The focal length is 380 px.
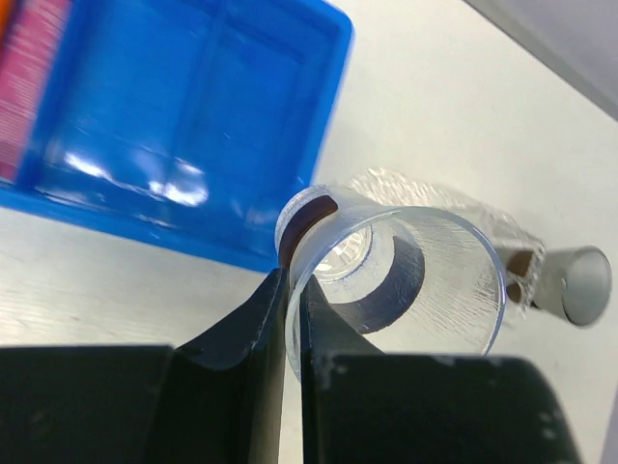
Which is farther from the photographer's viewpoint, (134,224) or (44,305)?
(44,305)

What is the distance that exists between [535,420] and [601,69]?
0.681 metres

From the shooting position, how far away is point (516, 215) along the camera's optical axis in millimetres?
494

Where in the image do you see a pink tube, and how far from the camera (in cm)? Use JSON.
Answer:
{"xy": [29, 97], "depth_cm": 24.5}

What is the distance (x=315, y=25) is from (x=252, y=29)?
0.062 meters

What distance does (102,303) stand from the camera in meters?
0.300

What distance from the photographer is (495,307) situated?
143 millimetres

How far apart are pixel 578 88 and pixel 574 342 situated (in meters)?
0.375

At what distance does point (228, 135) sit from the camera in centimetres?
32.9

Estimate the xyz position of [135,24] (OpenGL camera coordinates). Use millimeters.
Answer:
(-132, 163, -289)

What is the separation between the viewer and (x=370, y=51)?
1.259 feet

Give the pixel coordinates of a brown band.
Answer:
[406, 280]

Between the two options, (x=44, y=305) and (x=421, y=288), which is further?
(x=44, y=305)

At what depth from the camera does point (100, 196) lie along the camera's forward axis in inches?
11.43

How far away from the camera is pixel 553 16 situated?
0.461m

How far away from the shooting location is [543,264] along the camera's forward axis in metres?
0.396

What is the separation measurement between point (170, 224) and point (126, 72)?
0.401ft

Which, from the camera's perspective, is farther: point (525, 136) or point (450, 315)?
point (525, 136)

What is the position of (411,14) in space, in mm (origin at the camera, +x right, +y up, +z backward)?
(112, 236, -402)
